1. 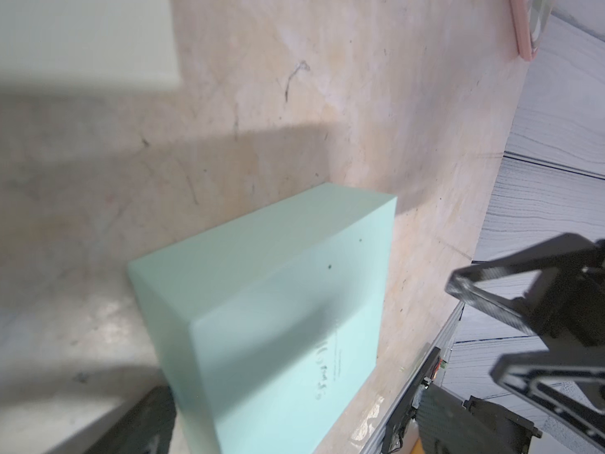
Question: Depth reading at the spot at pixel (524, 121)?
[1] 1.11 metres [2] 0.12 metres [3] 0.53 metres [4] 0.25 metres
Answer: [3] 0.53 metres

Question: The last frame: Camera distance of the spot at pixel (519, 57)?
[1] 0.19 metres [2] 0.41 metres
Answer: [2] 0.41 metres

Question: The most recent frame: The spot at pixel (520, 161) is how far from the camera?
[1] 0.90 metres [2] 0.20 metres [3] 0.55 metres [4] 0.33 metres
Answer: [3] 0.55 metres

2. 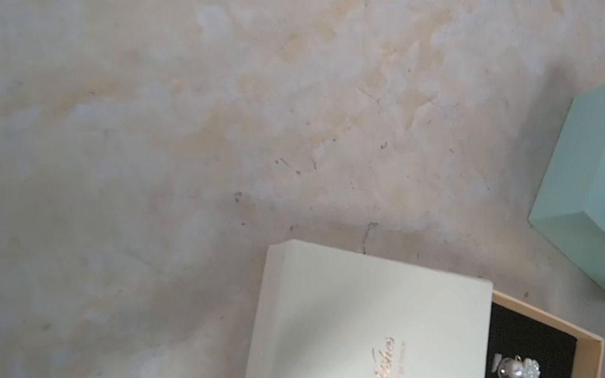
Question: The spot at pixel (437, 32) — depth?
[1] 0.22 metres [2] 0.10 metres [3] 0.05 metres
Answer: [1] 0.22 metres

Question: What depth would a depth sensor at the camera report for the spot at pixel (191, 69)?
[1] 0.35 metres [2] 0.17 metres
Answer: [2] 0.17 metres

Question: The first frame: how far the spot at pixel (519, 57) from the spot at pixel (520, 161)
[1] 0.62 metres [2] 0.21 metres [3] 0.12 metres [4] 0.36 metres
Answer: [2] 0.21 metres

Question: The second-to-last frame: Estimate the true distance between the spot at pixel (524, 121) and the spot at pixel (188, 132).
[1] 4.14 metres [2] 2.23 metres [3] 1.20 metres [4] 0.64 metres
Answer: [4] 0.64 metres

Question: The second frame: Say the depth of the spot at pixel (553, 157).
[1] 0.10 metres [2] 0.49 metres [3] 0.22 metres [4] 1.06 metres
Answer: [3] 0.22 metres

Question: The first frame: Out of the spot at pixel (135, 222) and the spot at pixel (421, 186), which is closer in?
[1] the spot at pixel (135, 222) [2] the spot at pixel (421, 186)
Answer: [1] the spot at pixel (135, 222)

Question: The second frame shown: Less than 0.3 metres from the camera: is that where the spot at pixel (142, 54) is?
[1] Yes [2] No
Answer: [1] Yes

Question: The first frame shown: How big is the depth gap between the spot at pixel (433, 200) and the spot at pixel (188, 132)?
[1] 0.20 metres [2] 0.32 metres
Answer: [1] 0.20 metres

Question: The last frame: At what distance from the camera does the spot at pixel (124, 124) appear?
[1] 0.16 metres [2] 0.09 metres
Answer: [1] 0.16 metres

